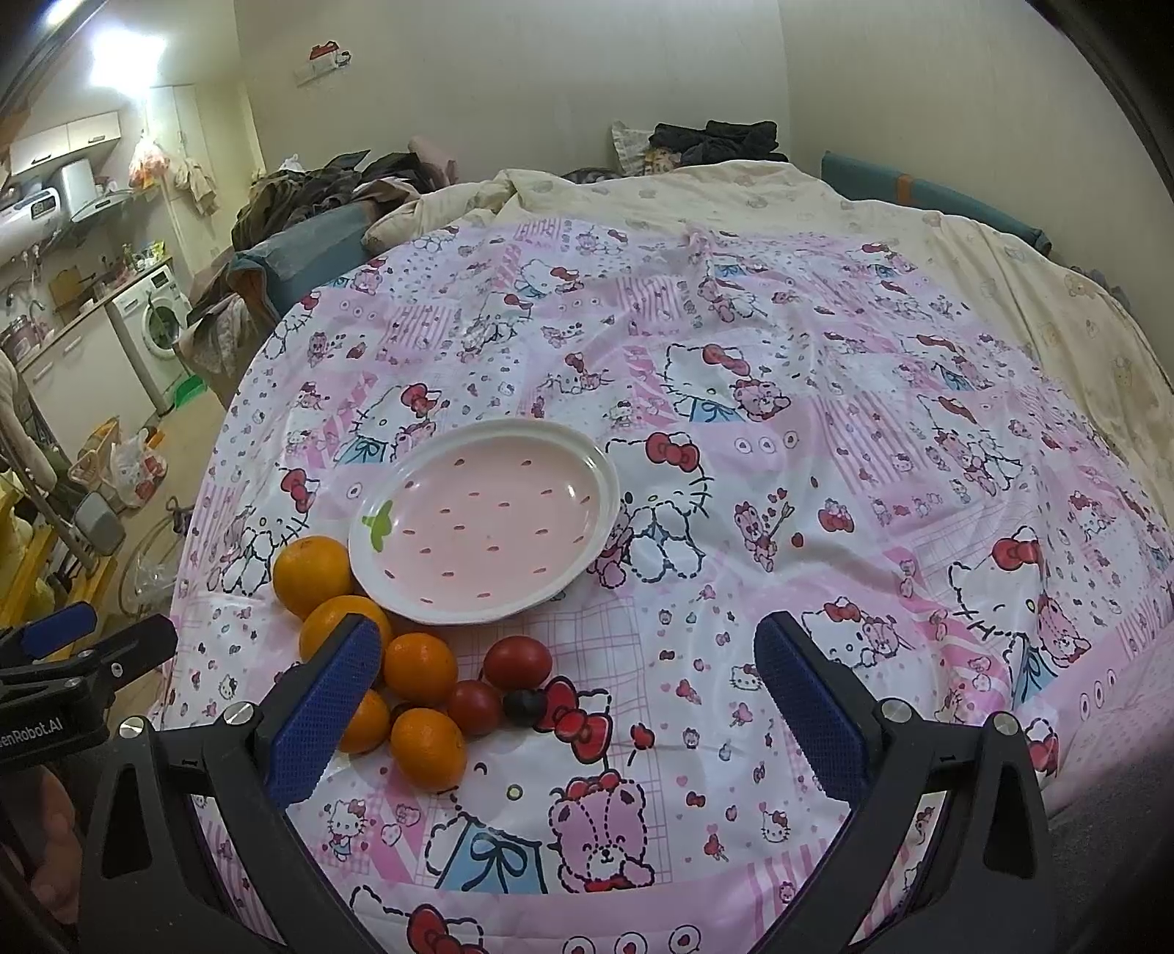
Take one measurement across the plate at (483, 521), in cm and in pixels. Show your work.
Physical size ≈ 19.6 cm
Opposite edges: (351, 566), (617, 477)
Apparent size = √((617 − 351)² + (566 − 477)²) = 280 px
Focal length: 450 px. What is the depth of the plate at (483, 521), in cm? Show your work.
Depth = focal length × physical size / apparent size = 450 × 19.6 / 280 = 31.5 cm
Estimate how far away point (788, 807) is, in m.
0.157
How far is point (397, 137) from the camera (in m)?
1.154
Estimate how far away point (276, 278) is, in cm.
47.1
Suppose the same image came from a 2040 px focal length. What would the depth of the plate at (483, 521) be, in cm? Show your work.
Depth = focal length × physical size / apparent size = 2040 × 19.6 / 280 = 142.8 cm
